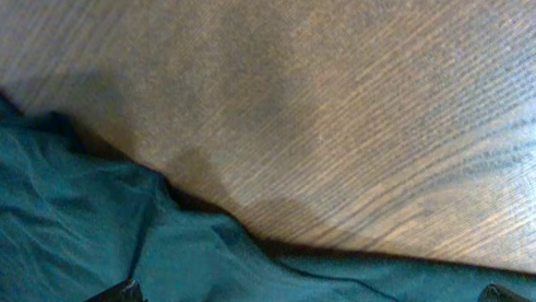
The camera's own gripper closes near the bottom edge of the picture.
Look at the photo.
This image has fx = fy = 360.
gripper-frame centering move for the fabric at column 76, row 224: Left: 14.9cm, then down: 5.3cm.
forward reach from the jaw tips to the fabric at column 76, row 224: 11.5cm.
